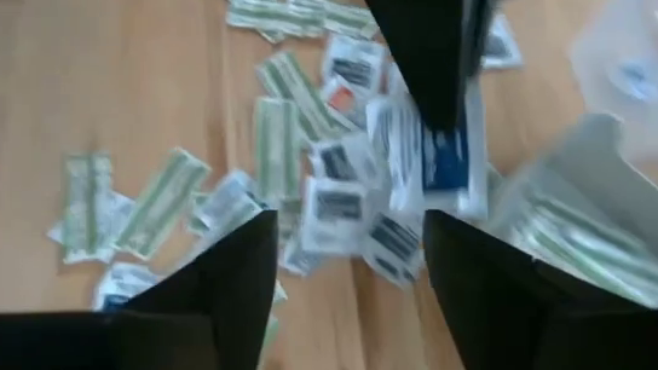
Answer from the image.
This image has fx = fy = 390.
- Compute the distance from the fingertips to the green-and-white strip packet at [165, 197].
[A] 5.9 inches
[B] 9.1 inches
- [B] 9.1 inches
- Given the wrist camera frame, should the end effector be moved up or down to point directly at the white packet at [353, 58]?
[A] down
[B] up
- [B] up
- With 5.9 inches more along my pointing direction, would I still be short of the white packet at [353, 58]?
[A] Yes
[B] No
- [A] Yes
